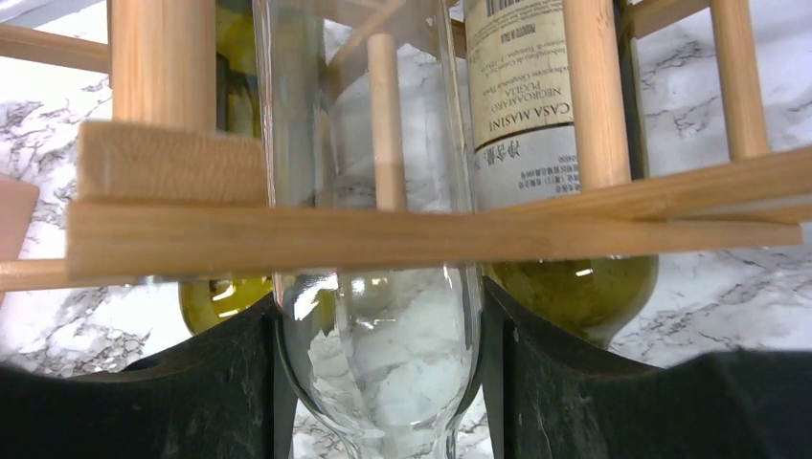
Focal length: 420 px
[request] If a robot told to pick up whichever of the marble at column 732, row 298 or the bottle at column 587, row 294 is on the left grabbed the wrong one, which did it grab?
[reply] The marble.
[request] Suppose a gust pushed the marble at column 732, row 298 rightward in the camera's view. Would that bring it nearer to the bottle at column 587, row 294 side to side?
[reply] No.
[request] To touch the marble at column 732, row 298, would the camera have to travel farther than the bottle at column 587, row 294 is from it?
[reply] Yes.
[request] Would it be correct to say the bottle at column 587, row 294 sits farther from the lens than the marble at column 732, row 298?
[reply] No.
[request] Scanning this image right to left, as in Arabic, would you reach the rack at column 706, row 209 before or after the centre?
[reply] Before.
[request] Would the rack at column 706, row 209 get closer to the centre if the camera's view shifted left?
[reply] No.
